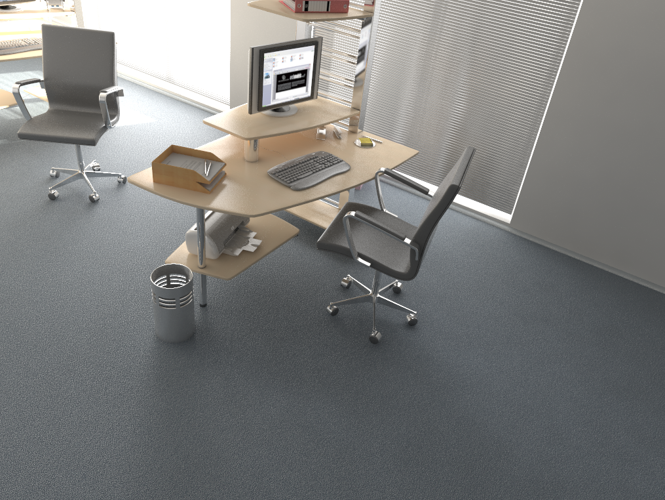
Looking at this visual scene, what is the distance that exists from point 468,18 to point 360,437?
9.40 feet

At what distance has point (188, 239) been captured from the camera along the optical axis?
3205 millimetres

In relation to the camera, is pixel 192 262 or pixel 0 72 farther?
pixel 0 72

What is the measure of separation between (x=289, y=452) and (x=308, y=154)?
166 cm

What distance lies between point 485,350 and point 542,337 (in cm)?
40

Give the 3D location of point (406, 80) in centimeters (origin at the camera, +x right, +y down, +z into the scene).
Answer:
(56, -129, 442)

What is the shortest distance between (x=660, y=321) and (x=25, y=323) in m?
3.74

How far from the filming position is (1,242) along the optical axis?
3.63 meters

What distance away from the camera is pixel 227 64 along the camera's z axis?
17.6 feet

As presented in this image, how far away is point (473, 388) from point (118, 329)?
6.25ft

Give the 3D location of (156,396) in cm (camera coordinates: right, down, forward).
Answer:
(-84, 70, 278)

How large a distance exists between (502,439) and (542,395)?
0.41m

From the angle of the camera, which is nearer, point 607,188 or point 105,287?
point 105,287

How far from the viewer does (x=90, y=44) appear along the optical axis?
3961 mm

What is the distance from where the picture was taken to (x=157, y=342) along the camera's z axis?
3.06m

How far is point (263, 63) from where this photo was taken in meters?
3.18

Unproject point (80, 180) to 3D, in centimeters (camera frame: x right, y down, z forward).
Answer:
(-188, -52, 433)

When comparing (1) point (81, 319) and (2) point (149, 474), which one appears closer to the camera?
(2) point (149, 474)

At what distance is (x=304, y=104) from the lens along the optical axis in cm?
365

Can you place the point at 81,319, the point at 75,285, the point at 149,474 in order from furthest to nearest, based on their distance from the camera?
the point at 75,285
the point at 81,319
the point at 149,474

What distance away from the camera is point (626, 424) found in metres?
2.94

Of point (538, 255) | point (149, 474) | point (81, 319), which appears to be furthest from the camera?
point (538, 255)

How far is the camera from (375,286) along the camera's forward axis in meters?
3.34
